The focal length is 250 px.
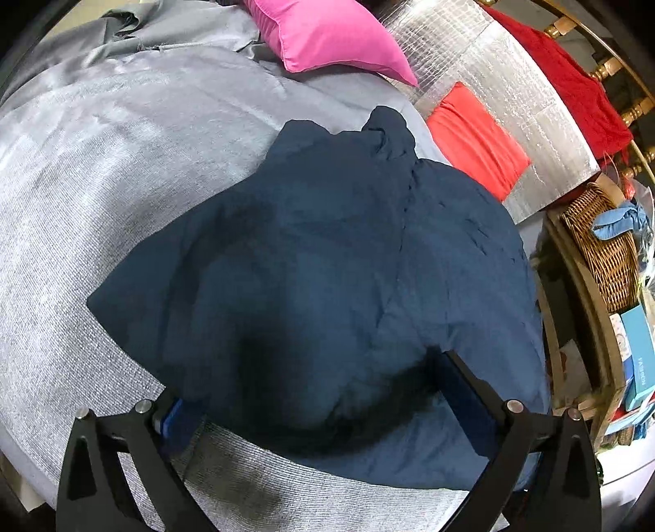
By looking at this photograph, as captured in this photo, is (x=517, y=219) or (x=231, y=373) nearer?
(x=231, y=373)

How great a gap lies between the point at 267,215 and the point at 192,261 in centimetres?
3.6

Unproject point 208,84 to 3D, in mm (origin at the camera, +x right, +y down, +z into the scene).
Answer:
(-127, -212, 186)

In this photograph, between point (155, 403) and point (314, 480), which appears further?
point (314, 480)

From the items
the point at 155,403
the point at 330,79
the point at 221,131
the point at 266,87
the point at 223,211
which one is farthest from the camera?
the point at 330,79

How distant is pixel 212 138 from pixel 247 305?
150 millimetres

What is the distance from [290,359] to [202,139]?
16.7 cm

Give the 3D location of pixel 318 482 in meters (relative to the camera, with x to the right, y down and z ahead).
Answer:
(-0.004, 0.104, 0.099)

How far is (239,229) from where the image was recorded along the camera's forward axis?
92 millimetres

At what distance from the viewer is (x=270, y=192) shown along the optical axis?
4.01 inches

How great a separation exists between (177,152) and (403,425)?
20.6 centimetres

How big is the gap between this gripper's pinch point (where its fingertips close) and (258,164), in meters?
0.14

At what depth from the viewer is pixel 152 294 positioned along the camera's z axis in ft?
0.23

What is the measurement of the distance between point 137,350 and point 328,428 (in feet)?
0.25

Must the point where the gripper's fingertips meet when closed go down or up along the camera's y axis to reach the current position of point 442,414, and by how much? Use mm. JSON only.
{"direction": "down", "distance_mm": 31}

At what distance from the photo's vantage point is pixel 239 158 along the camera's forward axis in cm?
16.0

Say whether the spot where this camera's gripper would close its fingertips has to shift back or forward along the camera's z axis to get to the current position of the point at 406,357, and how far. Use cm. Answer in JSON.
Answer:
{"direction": "back", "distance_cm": 2.5}

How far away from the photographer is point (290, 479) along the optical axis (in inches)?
3.68

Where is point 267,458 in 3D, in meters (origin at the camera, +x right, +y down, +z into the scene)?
(-0.028, 0.083, 0.093)

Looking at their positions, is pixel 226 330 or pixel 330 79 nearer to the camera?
pixel 226 330

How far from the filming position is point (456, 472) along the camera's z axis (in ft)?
0.32

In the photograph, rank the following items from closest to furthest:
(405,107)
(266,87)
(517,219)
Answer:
(266,87) → (405,107) → (517,219)

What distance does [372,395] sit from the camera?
0.10m

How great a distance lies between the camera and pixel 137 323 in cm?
6.5

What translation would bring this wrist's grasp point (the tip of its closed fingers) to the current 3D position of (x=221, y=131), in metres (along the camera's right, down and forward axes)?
(-0.084, -0.153, 0.032)

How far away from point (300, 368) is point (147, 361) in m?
0.05

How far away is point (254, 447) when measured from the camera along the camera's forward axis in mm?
93
